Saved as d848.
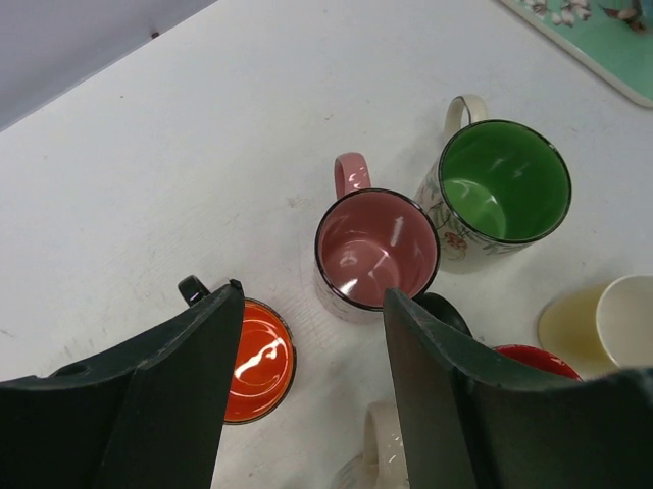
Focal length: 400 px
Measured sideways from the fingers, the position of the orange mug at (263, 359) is 4.3 cm left.
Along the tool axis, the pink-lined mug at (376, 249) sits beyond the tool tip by 16.1 cm.
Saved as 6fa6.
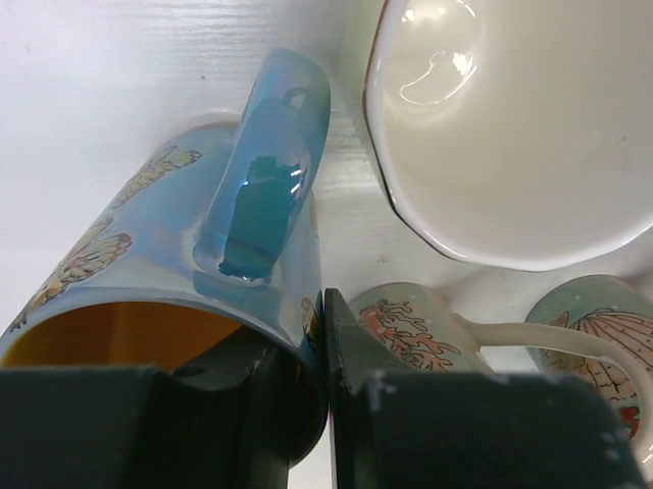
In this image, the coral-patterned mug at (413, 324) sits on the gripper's right.
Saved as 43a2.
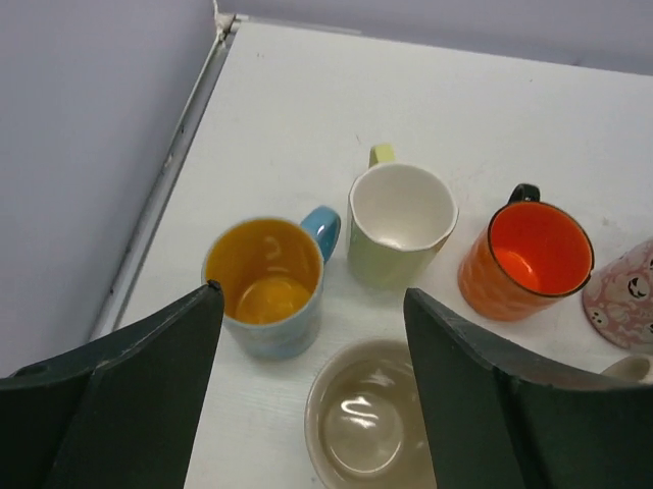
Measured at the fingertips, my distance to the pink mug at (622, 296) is 32.5 cm.
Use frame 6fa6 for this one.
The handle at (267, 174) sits 6.7 cm from the gripper's fingertips.
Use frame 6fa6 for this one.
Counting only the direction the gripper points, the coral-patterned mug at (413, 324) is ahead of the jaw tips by 1.4 cm.
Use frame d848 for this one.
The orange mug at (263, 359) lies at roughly 31.3 cm from the camera.
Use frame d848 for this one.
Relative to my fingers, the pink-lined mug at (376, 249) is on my right.
